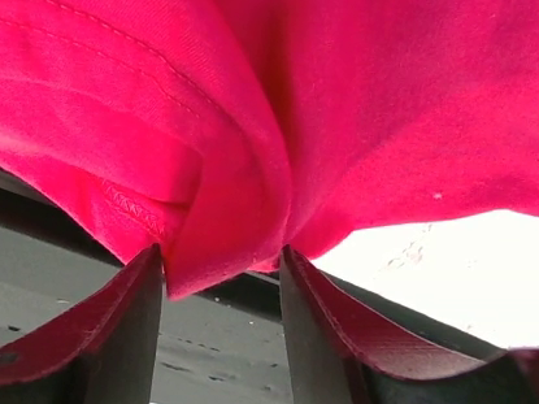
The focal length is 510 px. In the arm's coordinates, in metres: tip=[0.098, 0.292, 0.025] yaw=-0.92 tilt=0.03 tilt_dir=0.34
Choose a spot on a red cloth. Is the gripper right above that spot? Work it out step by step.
Red cloth: pixel (238, 66)
Where the gripper would land: (219, 259)
Gap right in the picture ≈ 0.005 m
Gap up in the picture ≈ 0.064 m
Picture right, in the arm's axes = (cos(yaw), sin(yaw)) = (cos(-0.92), sin(-0.92)) = (0.606, -0.796)
Picture up, in the arm's axes = (-sin(yaw), cos(yaw)) = (0.796, 0.606)
Move = gap right × picture right + gap up × picture up = 0.005 × (0.606, -0.796) + 0.064 × (0.796, 0.606) = (0.054, 0.035) m
Target = tip + move = (0.098, 0.292) + (0.054, 0.035) = (0.152, 0.327) m
Length of the move = √(0.054² + 0.035²) = 0.064 m
Lined up (within 0.02 m)? 0.064 ≥ 0.02, so no
